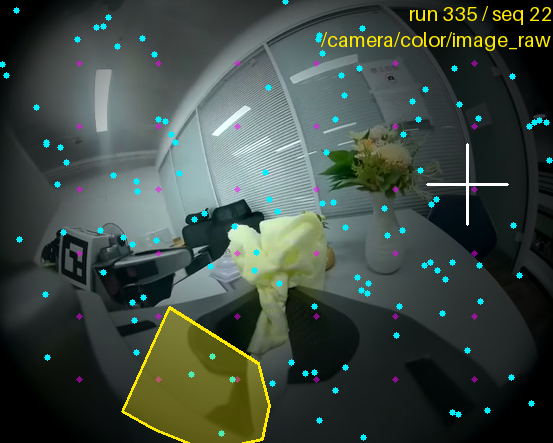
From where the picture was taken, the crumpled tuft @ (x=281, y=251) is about 9.5cm away.
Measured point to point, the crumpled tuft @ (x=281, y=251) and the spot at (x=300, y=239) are 1.8cm apart.
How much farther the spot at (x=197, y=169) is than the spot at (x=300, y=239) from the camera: 144.5cm.
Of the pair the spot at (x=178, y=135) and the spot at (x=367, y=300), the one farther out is the spot at (x=178, y=135).
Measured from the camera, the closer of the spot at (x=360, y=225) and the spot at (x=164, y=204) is the spot at (x=360, y=225).
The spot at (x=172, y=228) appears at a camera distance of 278.9cm.
